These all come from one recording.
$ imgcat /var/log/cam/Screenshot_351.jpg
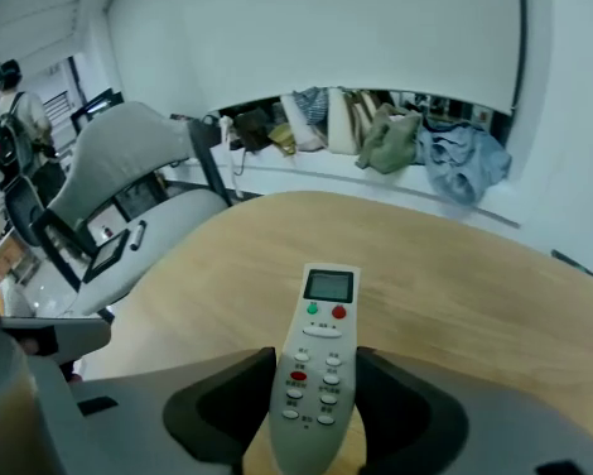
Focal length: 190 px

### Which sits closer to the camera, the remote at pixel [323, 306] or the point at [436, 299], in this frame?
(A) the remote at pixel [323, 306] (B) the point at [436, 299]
A

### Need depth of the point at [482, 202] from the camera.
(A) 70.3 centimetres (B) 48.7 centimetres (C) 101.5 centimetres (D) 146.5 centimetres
B

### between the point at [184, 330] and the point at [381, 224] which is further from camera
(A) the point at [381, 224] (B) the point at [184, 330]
A

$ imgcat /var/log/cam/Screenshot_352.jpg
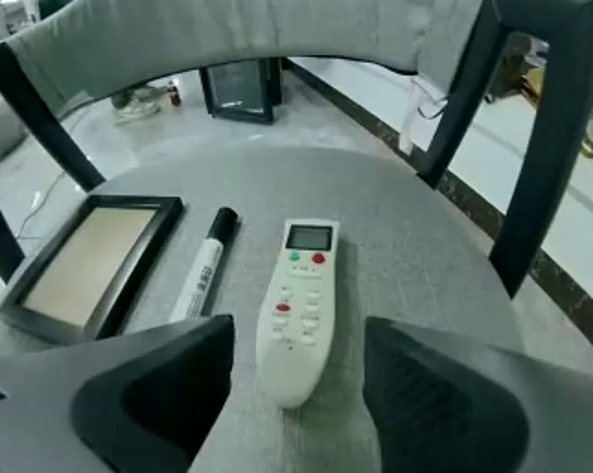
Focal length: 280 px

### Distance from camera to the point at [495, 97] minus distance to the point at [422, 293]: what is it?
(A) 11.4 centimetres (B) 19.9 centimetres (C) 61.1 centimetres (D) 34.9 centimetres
D

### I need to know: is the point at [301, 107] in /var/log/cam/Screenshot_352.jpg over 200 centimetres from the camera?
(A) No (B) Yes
A

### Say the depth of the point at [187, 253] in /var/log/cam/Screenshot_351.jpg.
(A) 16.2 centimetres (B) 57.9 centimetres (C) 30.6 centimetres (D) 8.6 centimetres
C

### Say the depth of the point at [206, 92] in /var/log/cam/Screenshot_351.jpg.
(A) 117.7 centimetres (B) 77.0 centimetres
A

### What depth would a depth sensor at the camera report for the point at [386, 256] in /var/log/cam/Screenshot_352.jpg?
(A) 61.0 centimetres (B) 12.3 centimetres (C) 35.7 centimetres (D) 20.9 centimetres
D

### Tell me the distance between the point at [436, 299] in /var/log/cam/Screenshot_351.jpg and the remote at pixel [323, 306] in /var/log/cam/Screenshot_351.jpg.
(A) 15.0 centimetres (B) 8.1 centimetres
A

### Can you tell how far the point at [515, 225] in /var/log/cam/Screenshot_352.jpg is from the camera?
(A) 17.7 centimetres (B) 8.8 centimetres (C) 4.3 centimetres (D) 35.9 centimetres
A

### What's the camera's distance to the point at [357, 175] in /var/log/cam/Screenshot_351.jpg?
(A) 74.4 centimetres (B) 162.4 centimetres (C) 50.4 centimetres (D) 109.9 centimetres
A

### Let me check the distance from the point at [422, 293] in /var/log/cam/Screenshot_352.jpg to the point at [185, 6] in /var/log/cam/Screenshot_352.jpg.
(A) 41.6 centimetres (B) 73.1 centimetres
A

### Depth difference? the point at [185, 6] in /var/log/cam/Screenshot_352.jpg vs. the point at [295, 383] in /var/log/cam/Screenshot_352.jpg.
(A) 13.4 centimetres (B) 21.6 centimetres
A

